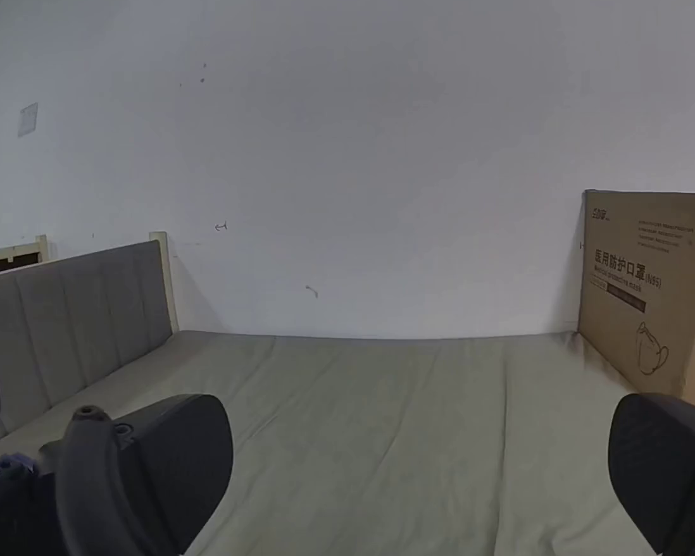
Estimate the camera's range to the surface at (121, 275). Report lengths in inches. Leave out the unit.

41.2

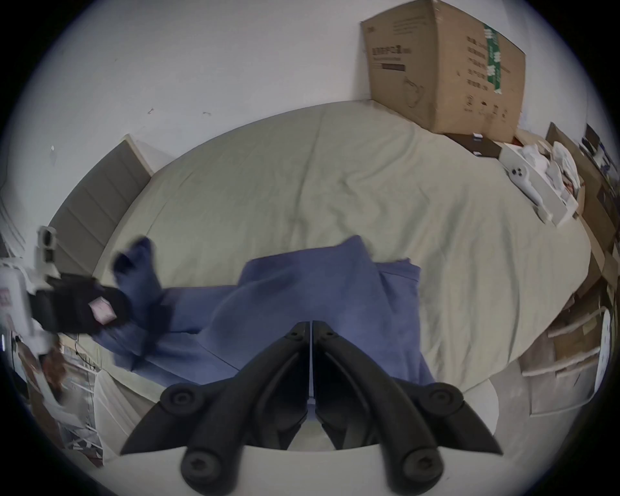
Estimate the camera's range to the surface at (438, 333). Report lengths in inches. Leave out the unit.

6.1

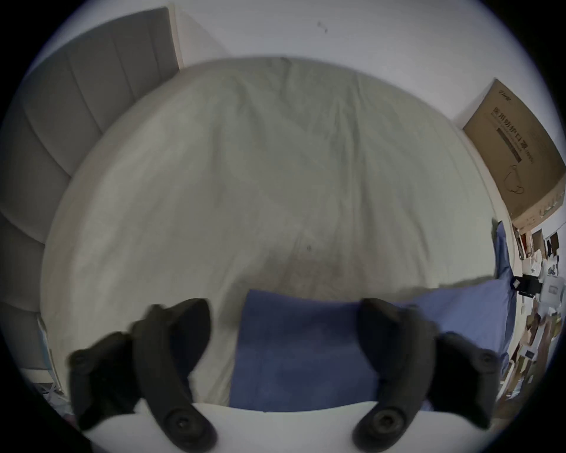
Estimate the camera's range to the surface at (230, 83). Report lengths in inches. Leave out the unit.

10.6

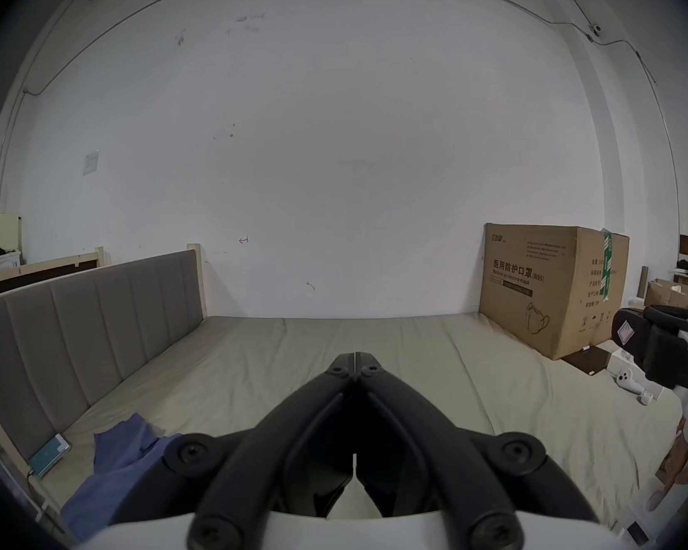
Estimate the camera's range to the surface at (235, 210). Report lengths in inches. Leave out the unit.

41.7

